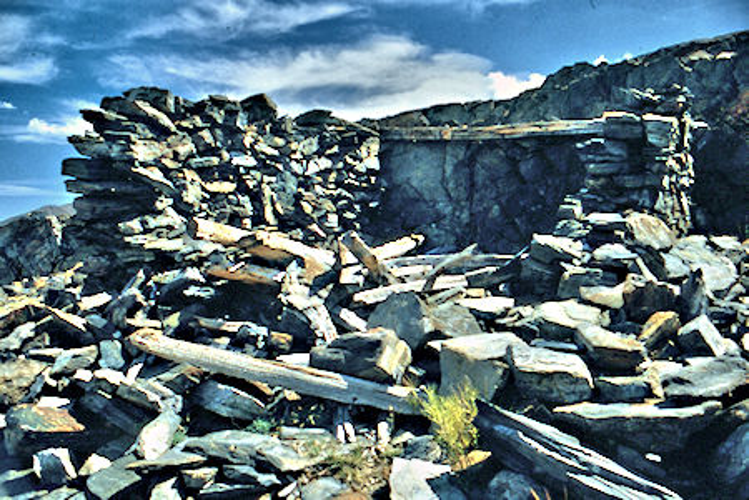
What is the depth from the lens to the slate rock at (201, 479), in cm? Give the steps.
Opposite edges: (180, 476), (217, 472)
Physical size across the line of sight ≈ 36.1 cm
Size in pixels = √((217 - 180)² + (476 - 472)²) = 37 px
Focal length ≈ 440 px
Distance from the camera = focal length × physical size / size in pixels = 440 × 36.1 / 37 = 429.3 cm
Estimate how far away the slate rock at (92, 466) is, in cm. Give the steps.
Opposite edges: (78, 474), (109, 459)
Physical size across the line of sight ≈ 37.4 cm
Size in pixels = √((109 - 78)² + (474 - 459)²) = 34 px
Distance from the camera = focal length × physical size / size in pixels = 440 × 37.4 / 34 = 484.0 cm
